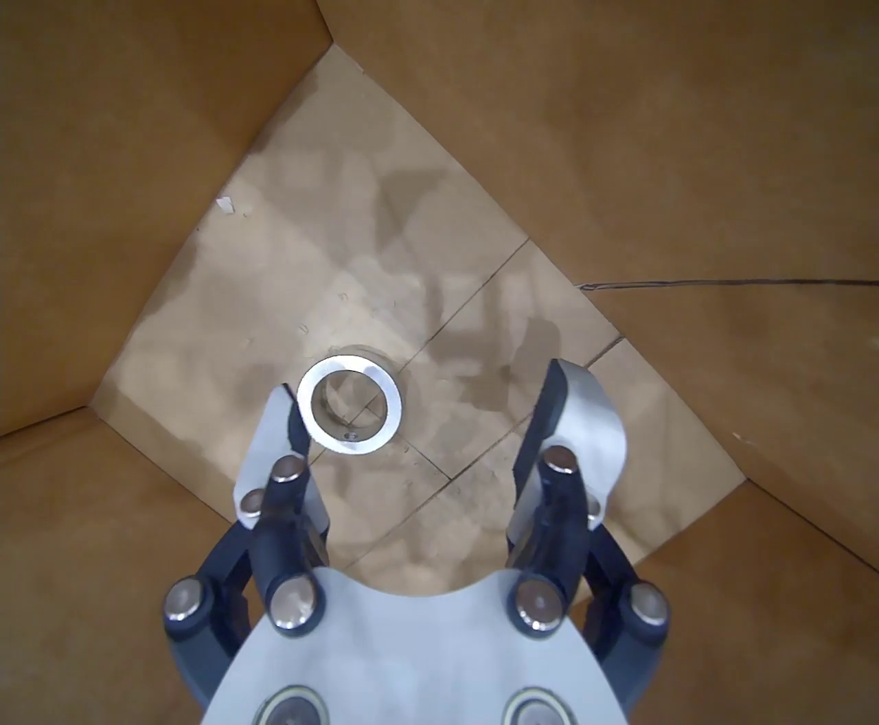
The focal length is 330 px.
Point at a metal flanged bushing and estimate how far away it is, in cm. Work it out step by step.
Location: (327, 429)
Edges: (336, 354), (365, 453)
Apparent size = √((365 - 336)² + (453 - 354)²) = 103 px
True size ≈ 5.1 cm
Depth = focal length · true size / apparent size = 330 · 5.1 / 103 = 16.3 cm
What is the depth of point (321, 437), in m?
0.165
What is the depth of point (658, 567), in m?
0.177
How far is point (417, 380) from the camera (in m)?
0.172
